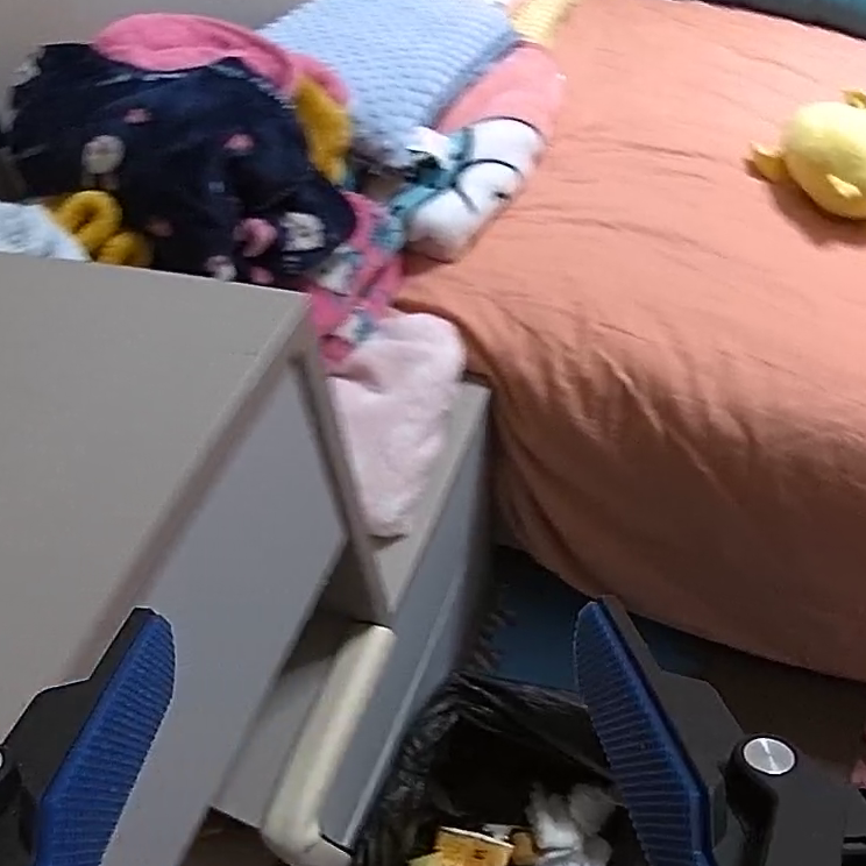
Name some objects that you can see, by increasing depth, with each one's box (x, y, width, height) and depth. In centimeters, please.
1. navy blue blanket: [9, 43, 345, 239], 49.9 cm
2. yellow plush toy: [45, 189, 106, 79], 51.7 cm
3. pink cloth: [92, 13, 257, 93], 58.6 cm
4. pink cloth: [329, 314, 135, 224], 64.0 cm
5. pink cloth: [293, 192, 111, 178], 64.8 cm
6. pink cloth: [435, 44, 131, 97], 87.9 cm

